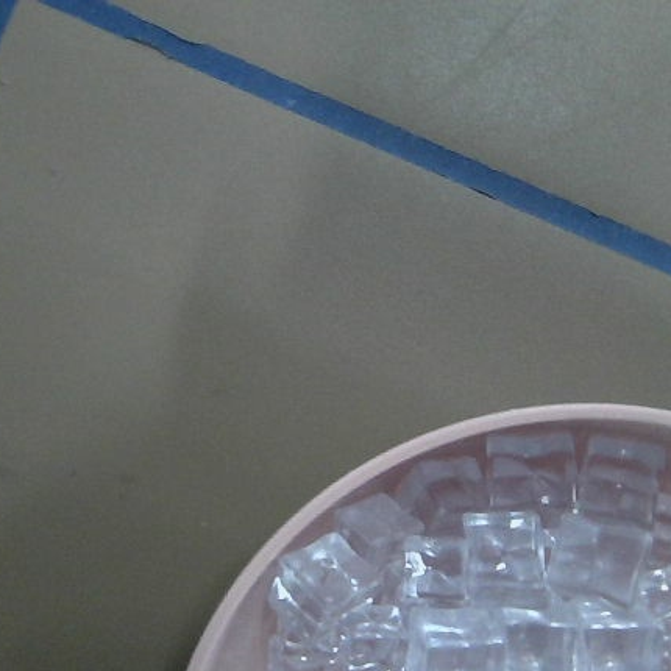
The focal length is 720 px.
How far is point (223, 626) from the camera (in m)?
0.174
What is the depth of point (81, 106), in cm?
26.9
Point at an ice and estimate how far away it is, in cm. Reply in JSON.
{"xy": [504, 570], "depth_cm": 20.8}
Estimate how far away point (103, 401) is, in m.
0.273
